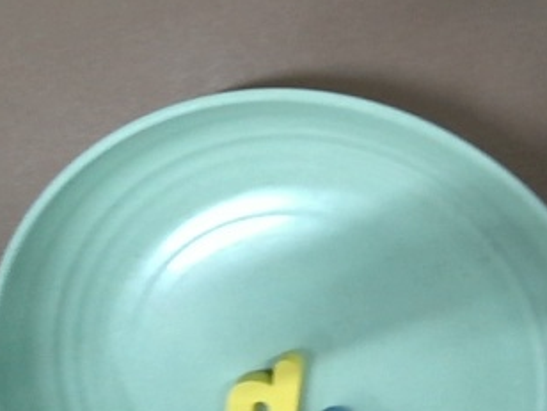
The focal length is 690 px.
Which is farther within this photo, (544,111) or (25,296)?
(25,296)

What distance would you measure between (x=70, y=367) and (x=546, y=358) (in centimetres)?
15.7

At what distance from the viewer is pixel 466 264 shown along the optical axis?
204mm

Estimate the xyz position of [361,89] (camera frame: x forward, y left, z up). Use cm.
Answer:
(20.8, -2.6, 3.4)

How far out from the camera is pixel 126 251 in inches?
8.90

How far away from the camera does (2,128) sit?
0.235 m

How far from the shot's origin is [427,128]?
179 mm

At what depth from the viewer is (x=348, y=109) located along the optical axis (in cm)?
18.3

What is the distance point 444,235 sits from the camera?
20.3cm

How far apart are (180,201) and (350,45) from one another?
0.070m

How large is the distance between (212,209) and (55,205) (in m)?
0.046

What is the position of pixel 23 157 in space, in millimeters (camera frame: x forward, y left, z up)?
(235, 82, 15)

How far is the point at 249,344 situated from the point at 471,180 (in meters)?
0.091

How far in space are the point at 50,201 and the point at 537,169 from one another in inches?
5.65

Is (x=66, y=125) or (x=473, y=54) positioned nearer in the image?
(x=473, y=54)

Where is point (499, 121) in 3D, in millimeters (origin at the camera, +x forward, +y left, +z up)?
(201, -66, 24)

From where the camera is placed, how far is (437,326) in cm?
21.2

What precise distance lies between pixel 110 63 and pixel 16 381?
4.29 inches

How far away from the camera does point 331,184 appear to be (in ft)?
0.683

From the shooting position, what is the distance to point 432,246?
0.206 metres
